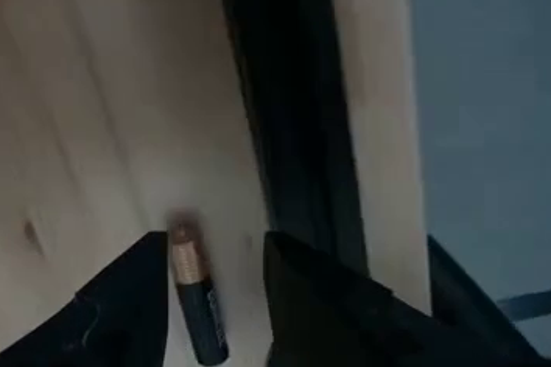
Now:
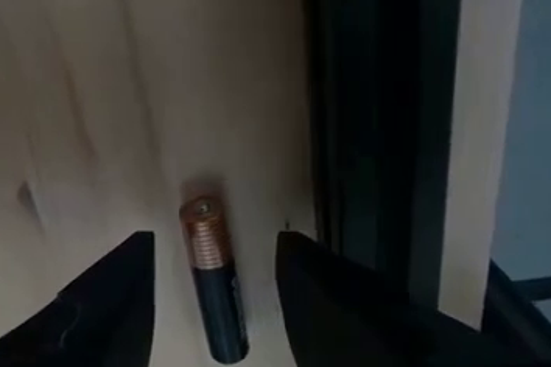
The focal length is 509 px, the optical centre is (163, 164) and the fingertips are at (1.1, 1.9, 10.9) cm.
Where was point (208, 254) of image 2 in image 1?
[188, 271]
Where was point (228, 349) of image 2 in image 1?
[209, 353]
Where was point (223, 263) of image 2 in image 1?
[201, 278]
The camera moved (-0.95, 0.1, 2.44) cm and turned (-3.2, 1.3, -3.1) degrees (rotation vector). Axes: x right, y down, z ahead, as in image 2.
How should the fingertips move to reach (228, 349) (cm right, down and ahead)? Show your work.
Same point in image 1: (209, 353)
Lens distortion: small
With the camera's turn undone = (209, 353) rotated by (3.2, -1.3, 3.1) degrees = (187, 323)
Disparity in x = 187 - 228 = -41 px
Pixels from centre = 187 - 163 = 24 px
Depth = (focal length · move right - pixels from centre · move ahead) / disparity = (509 · (-0.95) - 24 · 2.44) / (-41) = (-483.55 - 58.56) / (-41) = -542.11 / (-41) = 13.2 cm
Right of the camera = (x - centre x) · depth / focal length = (228 - 163) · 13.2 / 509 = 1.7 cm
Down from the camera = (y - centre y) · depth / focal length = (349 - 164) · 13.2 / 509 = 4.8 cm
From the fingertips = (right, down, depth) - fingertips = (1.7, 4.8, 13.2) - (1.1, 1.9, 10.9) = (0.6, 2.9, 2.3) cm
Would the fingertips close on that exact spot? no
